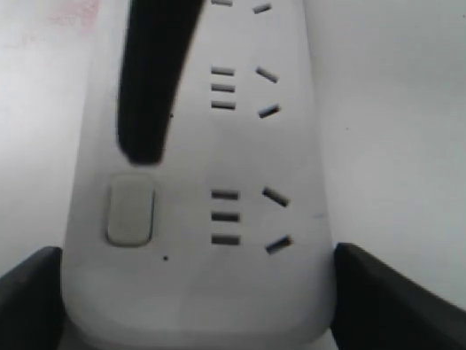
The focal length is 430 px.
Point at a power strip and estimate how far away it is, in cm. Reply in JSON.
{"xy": [204, 279], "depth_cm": 10.1}
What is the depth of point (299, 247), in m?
0.107
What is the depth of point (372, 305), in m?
0.097
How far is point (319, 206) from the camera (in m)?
0.114
